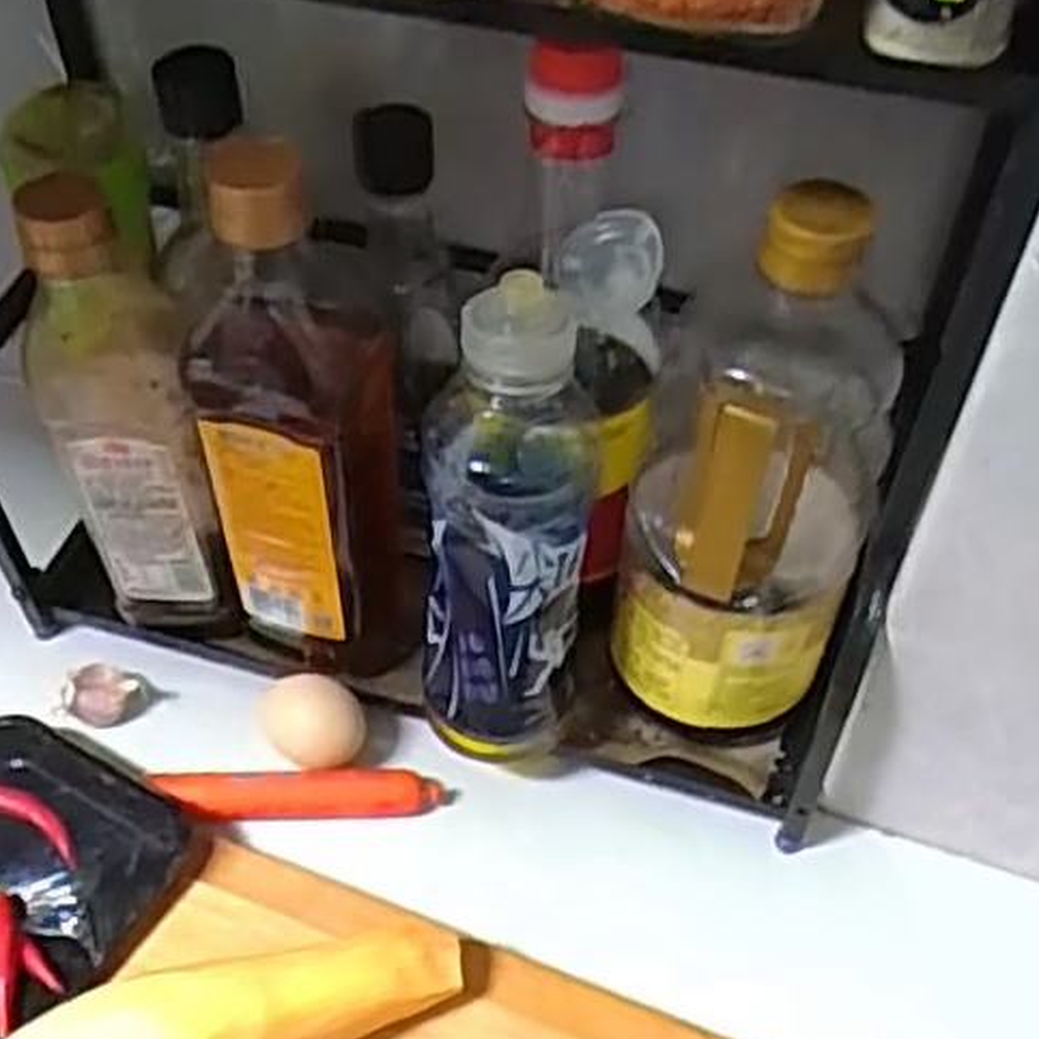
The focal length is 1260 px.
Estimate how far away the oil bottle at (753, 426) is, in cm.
50.8
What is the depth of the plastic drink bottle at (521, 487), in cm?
51.2
